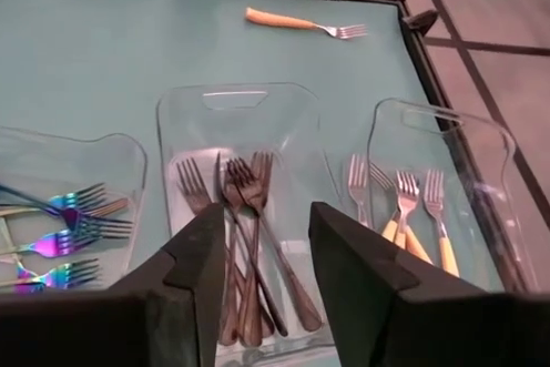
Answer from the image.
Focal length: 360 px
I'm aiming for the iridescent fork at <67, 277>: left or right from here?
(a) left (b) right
a
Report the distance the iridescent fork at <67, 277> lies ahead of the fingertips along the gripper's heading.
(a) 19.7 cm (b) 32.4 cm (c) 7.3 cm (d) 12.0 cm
a
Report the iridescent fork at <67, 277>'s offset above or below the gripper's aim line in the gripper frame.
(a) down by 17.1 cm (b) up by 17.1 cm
a
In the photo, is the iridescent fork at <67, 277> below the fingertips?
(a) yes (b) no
a
